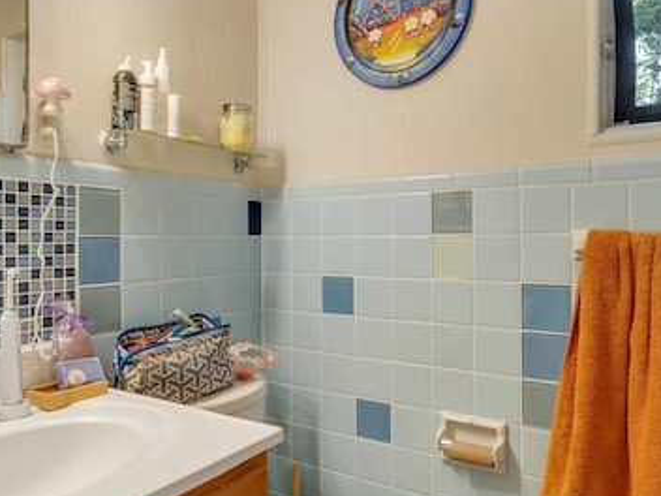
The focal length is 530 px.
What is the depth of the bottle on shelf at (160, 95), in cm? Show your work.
Edges: (162, 46), (162, 133)
True span ≈ 20.0 cm
Span in pixels = 133 - 46 = 87 px
Distance from the camera = focal length × true span / span in pixels = 530 × 20.0 / 87 = 121.8 cm
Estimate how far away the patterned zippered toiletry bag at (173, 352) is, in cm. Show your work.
Edges: (113, 364), (233, 365)
True span ≈ 26.0 cm
Span in pixels = √((233 - 113)² + (365 - 364)²) = 120 px
Distance from the camera = focal length × true span / span in pixels = 530 × 26.0 / 120 = 114.8 cm
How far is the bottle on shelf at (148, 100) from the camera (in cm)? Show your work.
Edges: (147, 59), (149, 132)
True span ≈ 16.2 cm
Span in pixels = √((149 - 147)² + (132 - 59)²) = 73 px
Distance from the camera = focal length × true span / span in pixels = 530 × 16.2 / 73 = 117.6 cm
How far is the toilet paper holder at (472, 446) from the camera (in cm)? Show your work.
Edges: (436, 436), (507, 447)
True span ≈ 16.1 cm
Span in pixels = √((507 - 436)² + (447 - 436)²) = 72 px
Distance from the camera = focal length × true span / span in pixels = 530 × 16.1 / 72 = 118.5 cm
